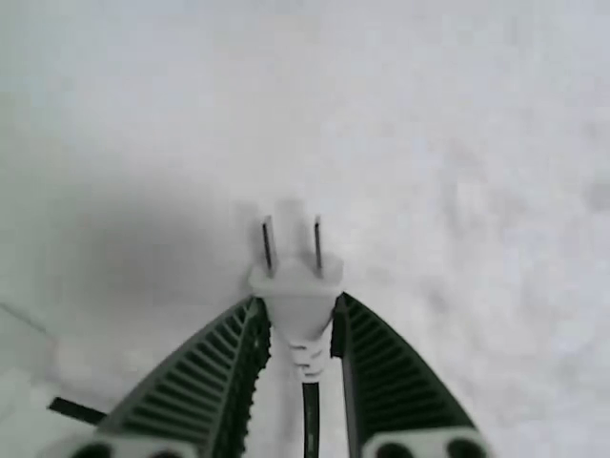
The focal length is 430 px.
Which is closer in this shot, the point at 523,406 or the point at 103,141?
the point at 103,141

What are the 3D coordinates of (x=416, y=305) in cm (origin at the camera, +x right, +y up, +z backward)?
(3.3, -2.2, -11.7)

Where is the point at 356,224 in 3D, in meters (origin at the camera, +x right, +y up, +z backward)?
(0.014, 0.000, -0.102)

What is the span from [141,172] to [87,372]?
0.070 m

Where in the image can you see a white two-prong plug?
(294, 278)

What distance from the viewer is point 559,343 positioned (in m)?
0.132

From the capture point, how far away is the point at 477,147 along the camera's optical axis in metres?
0.092

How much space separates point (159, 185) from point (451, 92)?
6.3cm

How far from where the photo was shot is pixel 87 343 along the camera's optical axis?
0.119m

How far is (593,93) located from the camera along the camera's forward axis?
86 millimetres

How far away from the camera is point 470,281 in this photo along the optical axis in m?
0.113

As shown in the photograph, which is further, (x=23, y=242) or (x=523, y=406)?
(x=523, y=406)

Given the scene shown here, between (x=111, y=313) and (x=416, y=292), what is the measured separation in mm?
81

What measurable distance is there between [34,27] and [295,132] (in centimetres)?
4.9

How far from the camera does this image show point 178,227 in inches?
3.93

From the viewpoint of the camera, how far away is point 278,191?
0.096 metres

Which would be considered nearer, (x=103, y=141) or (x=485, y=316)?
(x=103, y=141)

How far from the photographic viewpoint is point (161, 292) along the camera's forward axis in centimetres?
11.1
